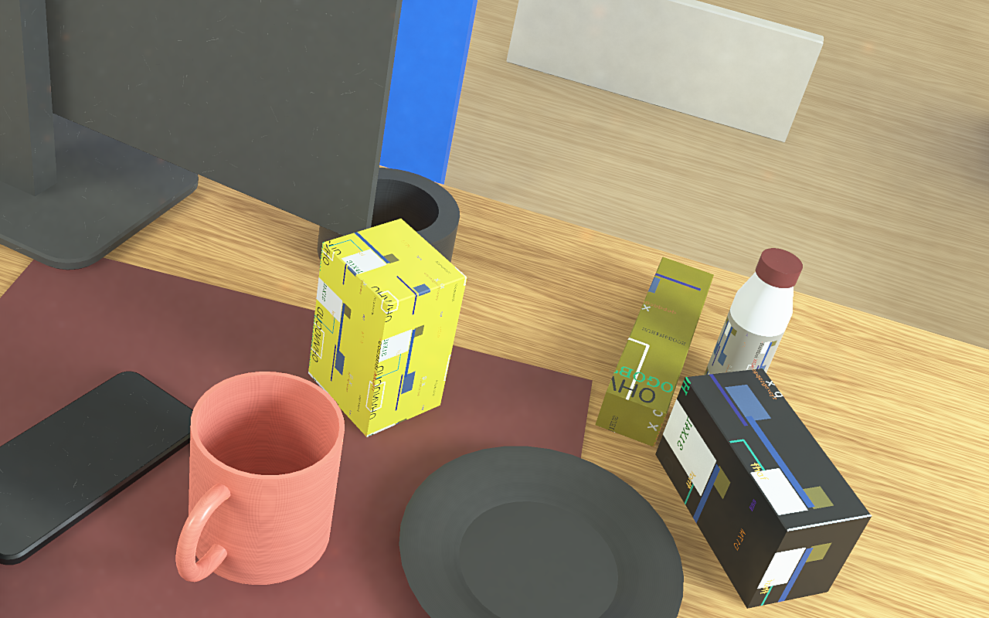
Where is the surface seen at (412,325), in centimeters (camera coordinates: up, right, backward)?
(-1.1, -5.2, -72.9)

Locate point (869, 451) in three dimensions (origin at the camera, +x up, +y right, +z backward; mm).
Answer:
(-107, 282, -857)

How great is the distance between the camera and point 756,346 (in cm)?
82.2

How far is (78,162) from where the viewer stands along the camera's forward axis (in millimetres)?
940

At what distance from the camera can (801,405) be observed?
34.84 inches

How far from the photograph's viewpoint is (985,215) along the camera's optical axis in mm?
2848

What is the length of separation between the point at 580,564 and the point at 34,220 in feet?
1.609

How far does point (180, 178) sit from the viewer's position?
949 millimetres

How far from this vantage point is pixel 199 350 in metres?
0.808

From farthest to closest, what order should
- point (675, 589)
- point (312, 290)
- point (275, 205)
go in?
point (312, 290), point (275, 205), point (675, 589)

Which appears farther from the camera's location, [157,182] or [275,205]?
[157,182]

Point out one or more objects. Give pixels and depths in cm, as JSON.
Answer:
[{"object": "mug", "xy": [257, 507], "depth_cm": 62.2}]

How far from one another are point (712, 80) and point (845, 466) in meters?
2.204

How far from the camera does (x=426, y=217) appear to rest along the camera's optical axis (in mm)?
946

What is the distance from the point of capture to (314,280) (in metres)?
0.895

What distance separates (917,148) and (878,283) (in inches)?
28.87

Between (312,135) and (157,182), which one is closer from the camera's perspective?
(312,135)

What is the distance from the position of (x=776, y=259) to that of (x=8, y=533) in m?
0.524
